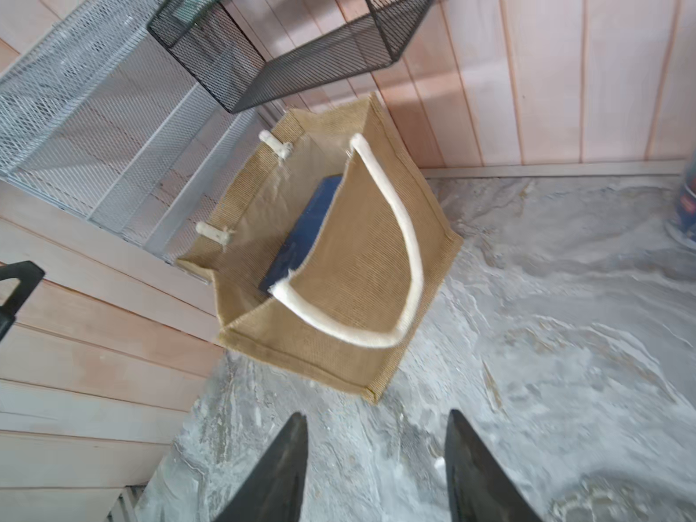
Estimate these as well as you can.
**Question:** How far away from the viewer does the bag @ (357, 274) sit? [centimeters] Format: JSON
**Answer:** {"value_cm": 32.2}

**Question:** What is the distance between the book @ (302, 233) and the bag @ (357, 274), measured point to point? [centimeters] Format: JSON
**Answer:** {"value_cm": 13.4}

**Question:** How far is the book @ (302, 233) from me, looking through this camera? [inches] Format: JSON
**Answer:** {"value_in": 16.3}

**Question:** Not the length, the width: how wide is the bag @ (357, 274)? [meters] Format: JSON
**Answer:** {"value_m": 0.307}

